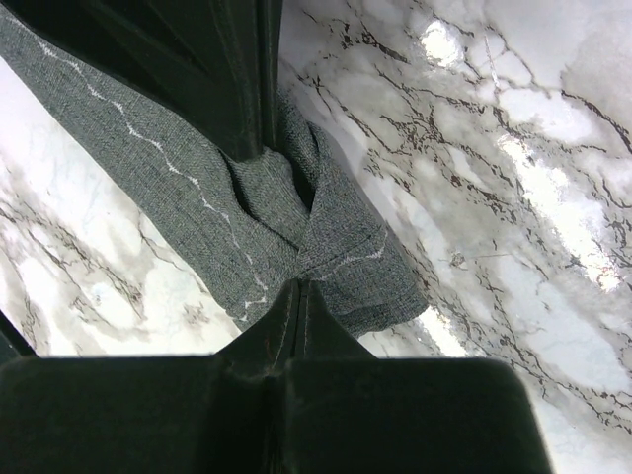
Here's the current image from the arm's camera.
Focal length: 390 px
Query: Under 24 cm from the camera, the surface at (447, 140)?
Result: Yes.
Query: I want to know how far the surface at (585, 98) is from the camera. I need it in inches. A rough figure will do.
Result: I'd say 5 in.
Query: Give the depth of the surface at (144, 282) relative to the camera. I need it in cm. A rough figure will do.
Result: Around 22 cm.
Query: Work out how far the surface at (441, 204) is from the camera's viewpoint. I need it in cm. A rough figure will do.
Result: 16 cm, roughly.
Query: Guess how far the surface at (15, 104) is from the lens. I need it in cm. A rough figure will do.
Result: Somewhere near 21 cm.
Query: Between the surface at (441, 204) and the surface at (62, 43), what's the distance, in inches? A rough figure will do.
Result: My estimate is 5 in.
